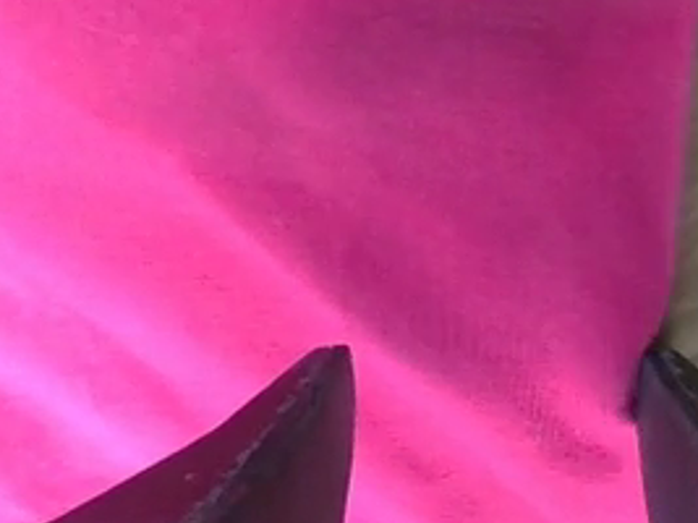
**Work out how far the shirt located at 273,108 is from the camera's viewpoint. (in centimetres)**
14.3 cm.

**What's the camera's distance to pixel 328,118? (in centimetres)**
14.0 cm.

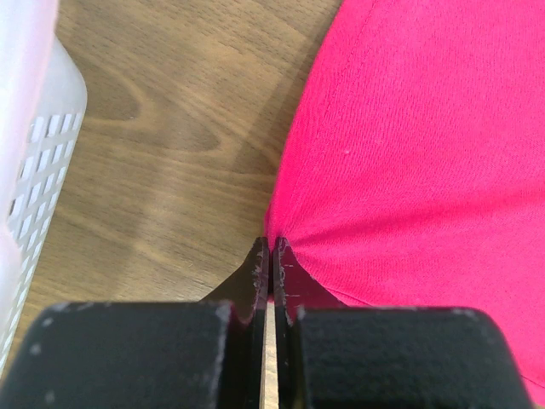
**Work out how far pixel 190,149 is from the camera's viewpoint. (in centimetres)**
14.4 cm.

**What's the camera's distance to the cloth located at 409,153? (in centimetres)**
14.8 cm.

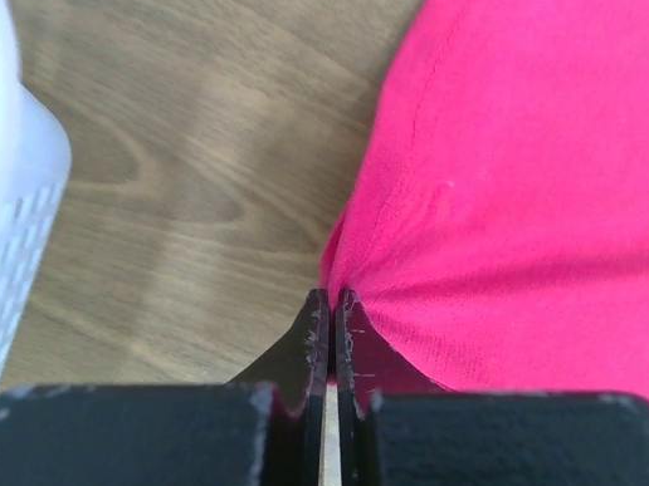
**Work out how far the pink t-shirt located at 562,166 is from the camera's viewpoint. (in centimetres)**
14.5 cm.

**What's the camera's distance to pixel 440,305? (in centimetres)**
15.0 cm.

